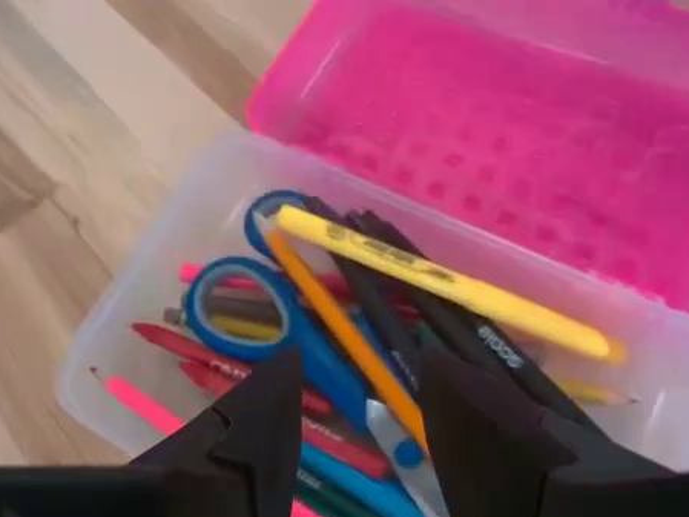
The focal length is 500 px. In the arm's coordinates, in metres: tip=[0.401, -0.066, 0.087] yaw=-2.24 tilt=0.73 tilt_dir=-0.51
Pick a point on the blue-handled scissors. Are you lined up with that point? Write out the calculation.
Blue-handled scissors: pixel (237, 292)
Where the gripper would land, going straight down: (372, 407)
Gap right in the image ≈ -0.054 m
Gap up in the image ≈ 0.048 m
Image right, in the arm's axes = (cos(yaw), sin(yaw)) = (cos(-2.24), sin(-2.24)) = (-0.620, -0.784)
Image up, in the arm's axes = (-sin(yaw), cos(yaw)) = (0.784, -0.620)
Move = gap right × image right + gap up × image up = -0.054 × (-0.620, -0.784) + 0.048 × (0.784, -0.620) = (0.071, 0.013) m
New position = tip + move = (0.401, -0.066) + (0.071, 0.013) = (0.472, -0.053) m
Distance to move = √(0.071² + 0.013²) = 0.072 m
Lined up (within 0.02 m)? 0.072 ≥ 0.02, so no
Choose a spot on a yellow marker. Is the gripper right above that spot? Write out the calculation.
Yellow marker: pixel (438, 276)
Where the gripper would land, going straight down: (372, 407)
Gap right in the image ≈ 0.025 m
Gap up in the image ≈ 0.043 m
Image right, in the arm's axes = (cos(yaw), sin(yaw)) = (cos(-2.24), sin(-2.24)) = (-0.620, -0.784)
Image up, in the arm's axes = (-sin(yaw), cos(yaw)) = (0.784, -0.620)
Move = gap right × image right + gap up × image up = 0.025 × (-0.620, -0.784) + 0.043 × (0.784, -0.620) = (0.018, -0.046) m
New position = tip + move = (0.401, -0.066) + (0.018, -0.046) = (0.419, -0.112) m
Distance to move = √(0.018² + (-0.046)²) = 0.049 m
Lined up (within 0.02 m)? 0.049 ≥ 0.02, so no
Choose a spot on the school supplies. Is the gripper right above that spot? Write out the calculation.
School supplies: pixel (353, 336)
Where the gripper would land, going straight down: (372, 407)
Gap right in the image ≈ -0.006 m
Gap up in the image ≈ 0.023 m
Image right, in the arm's axes = (cos(yaw), sin(yaw)) = (cos(-2.24), sin(-2.24)) = (-0.620, -0.784)
Image up, in the arm's axes = (-sin(yaw), cos(yaw)) = (0.784, -0.620)
Move = gap right × image right + gap up × image up = -0.006 × (-0.620, -0.784) + 0.023 × (0.784, -0.620) = (0.022, -0.010) m
New position = tip + move = (0.401, -0.066) + (0.022, -0.010) = (0.423, -0.076) m
Distance to move = √(0.022² + (-0.010)²) = 0.024 m
Lined up (within 0.02 m)? 0.024 ≥ 0.02, so no
